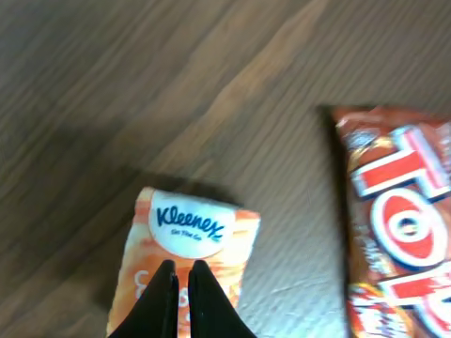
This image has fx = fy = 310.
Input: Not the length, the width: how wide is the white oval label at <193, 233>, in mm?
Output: ~34 mm
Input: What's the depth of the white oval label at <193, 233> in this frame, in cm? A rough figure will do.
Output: ~12 cm
